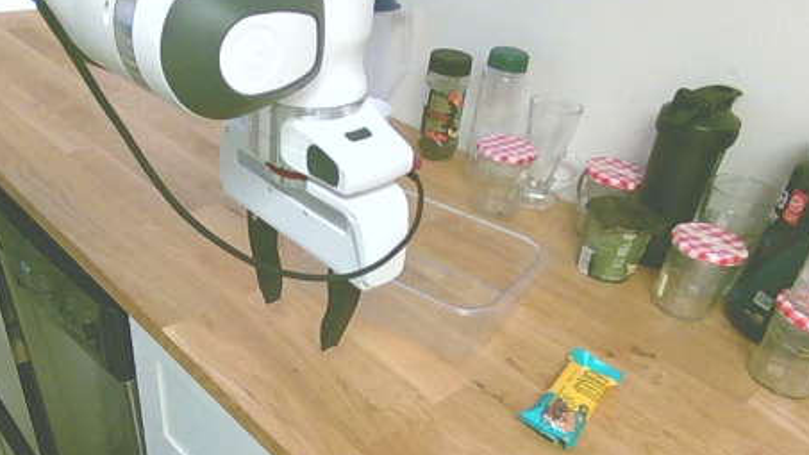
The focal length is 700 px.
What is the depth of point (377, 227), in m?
0.492
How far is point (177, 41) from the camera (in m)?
0.373
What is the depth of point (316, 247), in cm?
54.6
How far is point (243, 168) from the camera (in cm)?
58.3
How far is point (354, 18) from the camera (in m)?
0.449
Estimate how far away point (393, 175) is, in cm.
48.8
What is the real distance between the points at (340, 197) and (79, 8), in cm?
19.7
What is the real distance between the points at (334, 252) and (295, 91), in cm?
13.7
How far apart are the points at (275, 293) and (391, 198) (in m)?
0.203
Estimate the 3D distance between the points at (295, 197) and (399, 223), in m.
0.092
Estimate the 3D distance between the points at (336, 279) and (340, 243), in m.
0.042
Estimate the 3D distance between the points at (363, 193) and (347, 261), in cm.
5.9
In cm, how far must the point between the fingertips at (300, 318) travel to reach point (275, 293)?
4.0
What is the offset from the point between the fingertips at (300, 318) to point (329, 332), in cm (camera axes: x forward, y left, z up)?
-4.7, -2.9, -1.3
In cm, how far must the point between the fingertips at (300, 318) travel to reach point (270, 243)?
7.4
